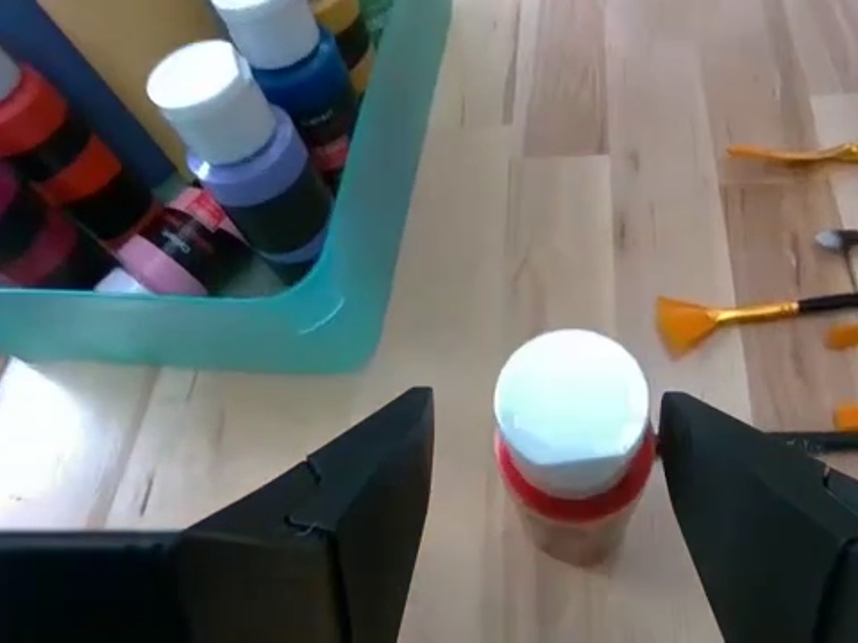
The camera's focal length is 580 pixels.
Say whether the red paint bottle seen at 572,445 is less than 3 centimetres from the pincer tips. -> yes
